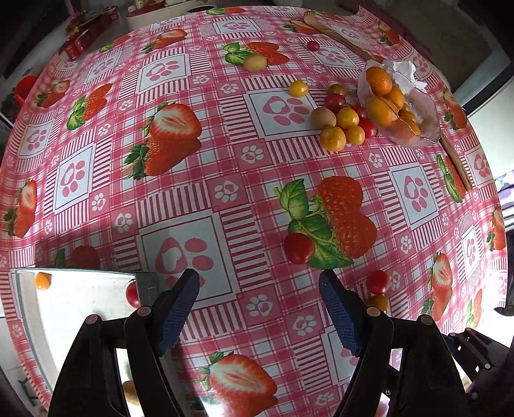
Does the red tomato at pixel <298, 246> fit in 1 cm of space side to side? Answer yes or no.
No

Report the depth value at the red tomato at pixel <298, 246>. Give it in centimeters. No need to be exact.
14 cm

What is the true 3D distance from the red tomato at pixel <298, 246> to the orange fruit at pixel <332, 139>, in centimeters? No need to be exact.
10 cm

